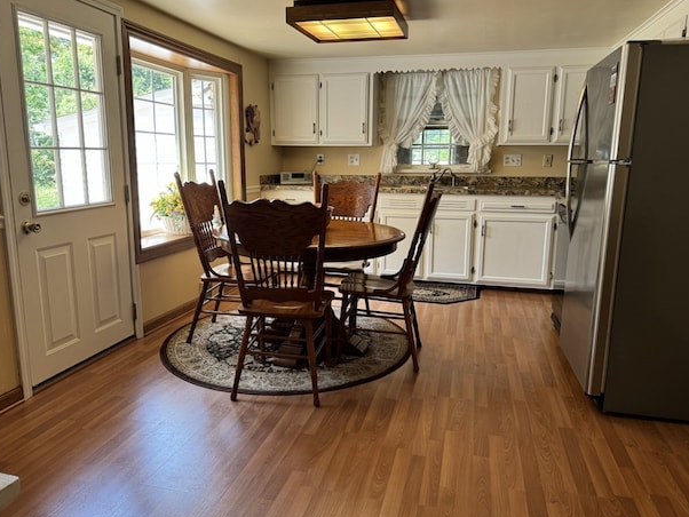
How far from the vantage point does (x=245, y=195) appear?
4.72m

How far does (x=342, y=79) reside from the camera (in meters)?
4.88

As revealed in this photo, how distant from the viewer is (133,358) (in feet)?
9.88

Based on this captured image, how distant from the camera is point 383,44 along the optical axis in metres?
4.25

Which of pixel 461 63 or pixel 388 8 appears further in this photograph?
pixel 461 63

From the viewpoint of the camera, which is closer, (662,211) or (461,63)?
(662,211)

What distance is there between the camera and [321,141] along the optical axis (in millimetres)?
5073

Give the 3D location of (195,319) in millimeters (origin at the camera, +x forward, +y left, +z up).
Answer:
(3223, 946, -388)

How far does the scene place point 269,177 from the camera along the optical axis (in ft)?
17.1

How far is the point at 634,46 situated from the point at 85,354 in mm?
3144

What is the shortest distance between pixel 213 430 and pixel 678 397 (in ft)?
6.90

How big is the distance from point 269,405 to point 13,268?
4.46ft

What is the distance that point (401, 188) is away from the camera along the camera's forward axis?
4710 mm

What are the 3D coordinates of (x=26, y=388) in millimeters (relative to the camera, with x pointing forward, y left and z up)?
(2495, 1553, -635)

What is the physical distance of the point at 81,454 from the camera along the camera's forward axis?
2043mm

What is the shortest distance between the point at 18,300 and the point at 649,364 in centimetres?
296

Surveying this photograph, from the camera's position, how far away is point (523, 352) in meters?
3.16

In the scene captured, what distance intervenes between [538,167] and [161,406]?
4.02 m

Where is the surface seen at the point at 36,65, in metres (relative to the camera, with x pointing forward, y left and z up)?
(2.46, 1.50, 0.94)

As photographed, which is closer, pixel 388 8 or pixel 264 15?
pixel 388 8

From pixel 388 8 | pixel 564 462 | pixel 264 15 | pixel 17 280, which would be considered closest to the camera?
pixel 564 462

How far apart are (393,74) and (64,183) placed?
337 cm

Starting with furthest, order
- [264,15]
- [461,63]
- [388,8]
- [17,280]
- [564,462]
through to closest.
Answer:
[461,63] > [264,15] > [388,8] > [17,280] > [564,462]
